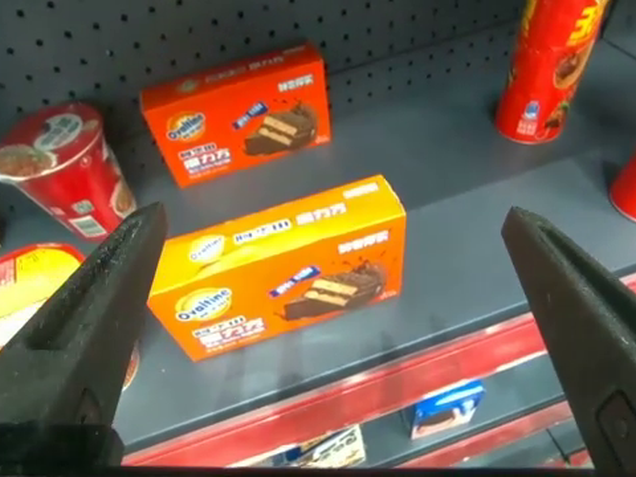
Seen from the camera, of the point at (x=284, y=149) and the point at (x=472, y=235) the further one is the point at (x=284, y=149).
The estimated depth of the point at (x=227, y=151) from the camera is 45 cm.
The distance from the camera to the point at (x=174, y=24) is 38 cm.
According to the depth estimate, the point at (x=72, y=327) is 8 cm from the camera.
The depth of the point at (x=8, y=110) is 38 cm.
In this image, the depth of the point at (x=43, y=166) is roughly 34 cm.
